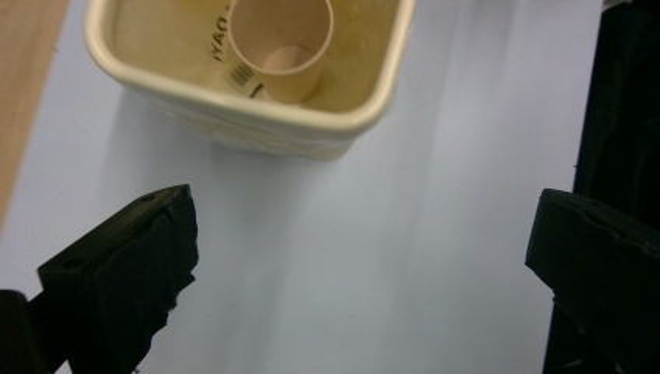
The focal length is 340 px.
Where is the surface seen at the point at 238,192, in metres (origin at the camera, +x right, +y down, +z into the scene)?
(-0.083, 0.005, 0.307)

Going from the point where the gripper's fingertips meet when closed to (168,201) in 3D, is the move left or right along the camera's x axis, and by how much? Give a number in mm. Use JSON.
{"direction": "left", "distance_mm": 48}

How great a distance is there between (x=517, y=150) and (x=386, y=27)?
20.0cm

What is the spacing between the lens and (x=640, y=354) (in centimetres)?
6.1

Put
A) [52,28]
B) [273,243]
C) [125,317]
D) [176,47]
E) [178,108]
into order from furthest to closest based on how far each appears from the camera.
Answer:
[52,28]
[273,243]
[176,47]
[178,108]
[125,317]

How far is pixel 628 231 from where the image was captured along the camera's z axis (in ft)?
0.21

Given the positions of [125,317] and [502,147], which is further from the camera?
[502,147]

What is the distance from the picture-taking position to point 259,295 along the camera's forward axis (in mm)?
300

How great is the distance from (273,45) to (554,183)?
0.28m

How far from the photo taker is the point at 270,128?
186 mm

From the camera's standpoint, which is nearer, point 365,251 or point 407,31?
point 407,31

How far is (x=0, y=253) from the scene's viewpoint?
298 millimetres

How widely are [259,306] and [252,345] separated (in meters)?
0.03

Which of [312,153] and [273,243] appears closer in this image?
[312,153]

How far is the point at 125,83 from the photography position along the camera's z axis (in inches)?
6.56

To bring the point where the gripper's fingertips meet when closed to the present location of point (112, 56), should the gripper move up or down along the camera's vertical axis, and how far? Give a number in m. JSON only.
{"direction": "up", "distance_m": 0.072}

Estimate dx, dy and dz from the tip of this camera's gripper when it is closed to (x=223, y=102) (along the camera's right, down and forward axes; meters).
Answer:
(-0.061, -0.049, 0.049)

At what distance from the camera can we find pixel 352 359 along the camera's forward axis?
0.30 metres

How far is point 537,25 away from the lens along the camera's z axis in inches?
12.70

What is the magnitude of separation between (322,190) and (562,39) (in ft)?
0.89

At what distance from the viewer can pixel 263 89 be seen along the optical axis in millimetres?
307

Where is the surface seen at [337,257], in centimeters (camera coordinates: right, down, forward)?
(0.6, 6.3, 30.4)

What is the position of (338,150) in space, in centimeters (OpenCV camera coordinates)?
(0.7, -3.1, 28.3)

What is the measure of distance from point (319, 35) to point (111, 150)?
215 millimetres

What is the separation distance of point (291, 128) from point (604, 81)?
1.048 ft

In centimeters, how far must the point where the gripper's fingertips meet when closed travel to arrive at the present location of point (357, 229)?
19.5

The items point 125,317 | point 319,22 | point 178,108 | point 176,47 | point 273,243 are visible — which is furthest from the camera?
point 273,243
